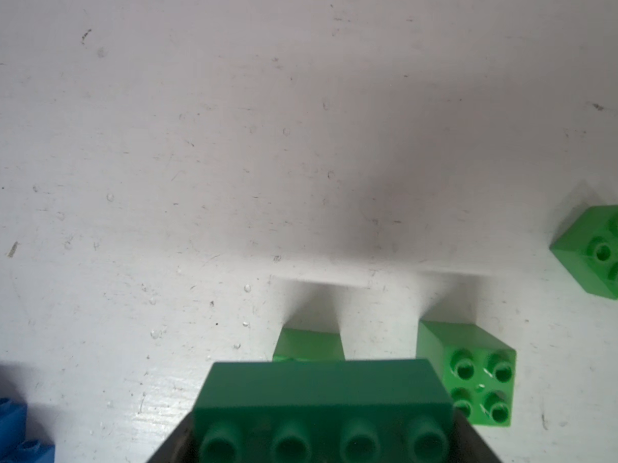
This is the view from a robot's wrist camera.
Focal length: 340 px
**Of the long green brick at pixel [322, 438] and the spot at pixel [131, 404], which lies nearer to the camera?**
the long green brick at pixel [322, 438]

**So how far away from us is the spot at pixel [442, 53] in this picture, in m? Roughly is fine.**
around 0.18 meters

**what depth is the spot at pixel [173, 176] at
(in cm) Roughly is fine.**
around 18 centimeters

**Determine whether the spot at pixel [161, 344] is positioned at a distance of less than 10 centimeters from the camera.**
no

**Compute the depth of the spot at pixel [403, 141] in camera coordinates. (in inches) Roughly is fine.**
around 7 inches

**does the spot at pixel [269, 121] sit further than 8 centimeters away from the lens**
yes

